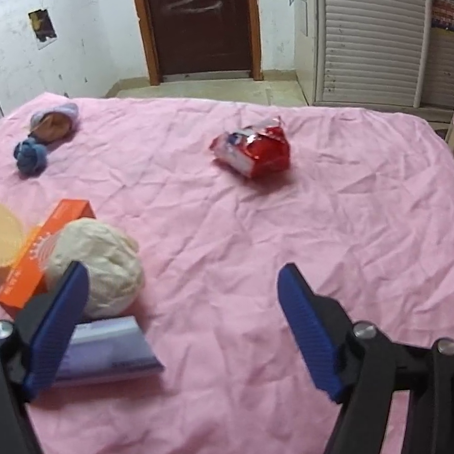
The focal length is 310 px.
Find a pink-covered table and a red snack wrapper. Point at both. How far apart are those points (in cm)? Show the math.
Pink-covered table: pixel (279, 252), depth ≈ 18.1 cm
Red snack wrapper: pixel (252, 149), depth ≈ 22.3 cm
Offset in the image plane ≈ 6.8 cm
Depth offset = 22.3 − 18.1 = 4.2 cm
Straight-line distance = √(offset in the image plane² + depth offset²) = √(6.8² + 4.2²) = 8.0 cm
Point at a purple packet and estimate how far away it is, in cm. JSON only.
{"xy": [106, 354], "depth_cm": 12.4}
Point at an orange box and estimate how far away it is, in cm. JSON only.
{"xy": [44, 250], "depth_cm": 17.2}
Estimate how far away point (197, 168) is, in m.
0.257
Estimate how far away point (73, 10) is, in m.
1.732
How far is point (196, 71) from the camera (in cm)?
239.4
